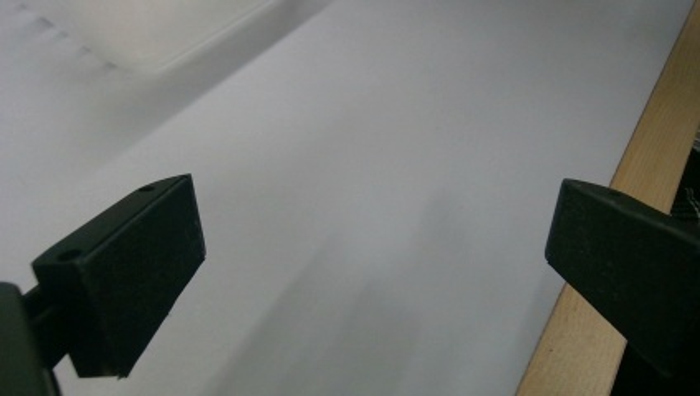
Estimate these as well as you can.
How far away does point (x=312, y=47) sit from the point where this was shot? 217 mm
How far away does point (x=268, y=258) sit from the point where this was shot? 145 mm
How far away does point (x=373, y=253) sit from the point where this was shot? 147 mm
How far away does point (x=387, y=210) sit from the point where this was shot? 158 mm
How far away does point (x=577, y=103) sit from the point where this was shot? 195 mm
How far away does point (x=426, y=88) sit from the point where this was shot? 199 mm
